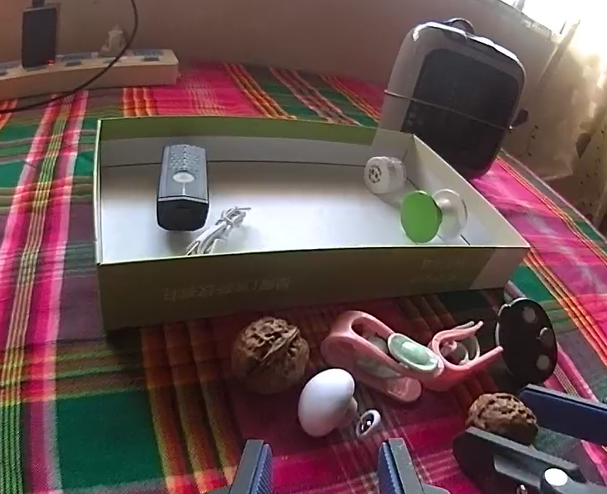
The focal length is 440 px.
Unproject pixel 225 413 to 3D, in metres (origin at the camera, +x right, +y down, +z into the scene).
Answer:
(-0.029, 0.060, 0.150)

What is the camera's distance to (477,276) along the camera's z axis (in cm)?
24.3

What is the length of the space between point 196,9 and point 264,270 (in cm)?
46.8

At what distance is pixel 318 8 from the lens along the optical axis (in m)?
0.55

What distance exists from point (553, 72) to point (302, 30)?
507mm

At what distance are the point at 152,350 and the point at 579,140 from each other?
0.84 meters

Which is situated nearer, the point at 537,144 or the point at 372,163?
the point at 372,163

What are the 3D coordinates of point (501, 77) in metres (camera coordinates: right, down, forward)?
(0.165, -0.154, 0.332)

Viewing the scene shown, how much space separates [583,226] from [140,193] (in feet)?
1.49

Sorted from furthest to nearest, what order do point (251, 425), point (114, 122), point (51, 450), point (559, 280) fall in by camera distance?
point (559, 280) → point (114, 122) → point (251, 425) → point (51, 450)

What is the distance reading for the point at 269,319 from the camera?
16.4 centimetres

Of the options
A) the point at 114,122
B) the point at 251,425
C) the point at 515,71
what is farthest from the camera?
the point at 515,71

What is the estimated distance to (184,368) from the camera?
0.532 ft

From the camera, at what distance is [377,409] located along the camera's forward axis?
168mm

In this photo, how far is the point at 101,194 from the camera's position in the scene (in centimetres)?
24.0

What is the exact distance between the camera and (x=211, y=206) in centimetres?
25.5

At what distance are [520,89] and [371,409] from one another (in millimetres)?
319

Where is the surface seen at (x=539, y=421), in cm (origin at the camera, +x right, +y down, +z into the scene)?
(11.0, 7.6, 17.0)

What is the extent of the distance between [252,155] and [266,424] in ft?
0.67

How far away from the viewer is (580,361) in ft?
0.75

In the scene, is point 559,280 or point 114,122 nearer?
point 114,122

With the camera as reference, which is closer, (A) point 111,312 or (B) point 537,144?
(A) point 111,312

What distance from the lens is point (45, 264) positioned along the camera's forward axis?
189 millimetres
